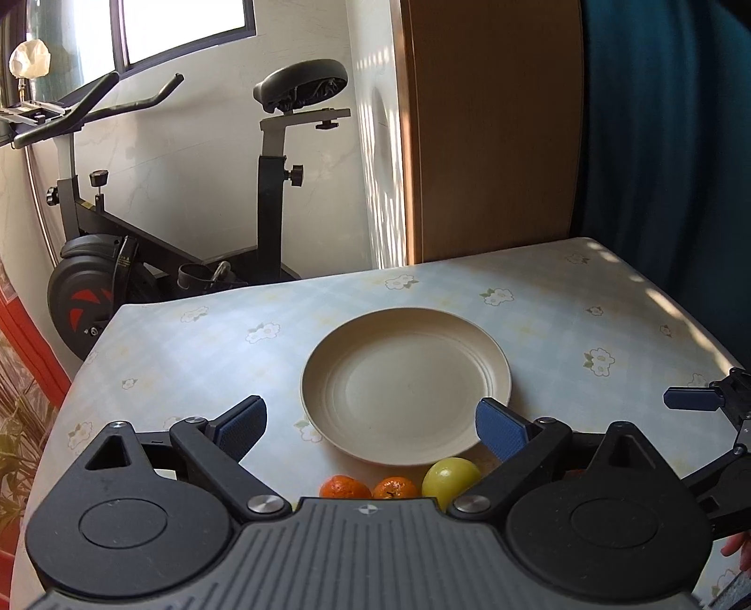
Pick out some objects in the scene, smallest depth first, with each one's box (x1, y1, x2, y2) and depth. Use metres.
green apple: [421, 457, 482, 511], 0.213 m
beige round plate: [301, 308, 511, 466], 0.333 m
brown wooden door: [391, 0, 583, 263], 0.411 m
black exercise bike: [0, 60, 351, 359], 0.737 m

